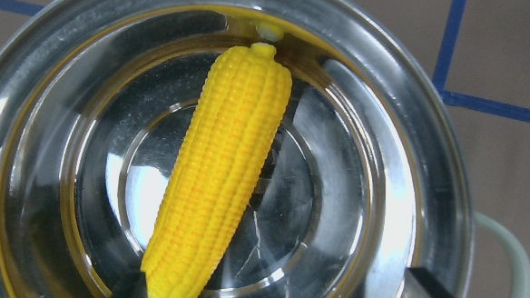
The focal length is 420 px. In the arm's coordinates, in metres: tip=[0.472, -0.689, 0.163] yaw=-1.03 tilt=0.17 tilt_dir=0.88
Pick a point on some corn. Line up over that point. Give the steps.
Corn: at (236, 119)
Going straight down, the gripper lands at: (271, 227)
Error right in the image ≈ -0.018 m
Error up in the image ≈ 0.068 m
Image right, in the arm's axes = (cos(yaw), sin(yaw)) = (cos(-1.03), sin(-1.03)) = (0.515, -0.857)
Image up, in the arm's axes = (-sin(yaw), cos(yaw)) = (0.857, 0.515)
Move = error right * image right + error up * image up = -0.018 * (0.515, -0.857) + 0.068 * (0.857, 0.515) = (0.049, 0.050) m
Target = tip + move = (0.472, -0.689) + (0.049, 0.050) = (0.521, -0.639) m
Distance to move = sqrt(0.049^2 + 0.050^2) = 0.070 m
Lined up already (within 0.02 m)? 0.070 >= 0.02, so no
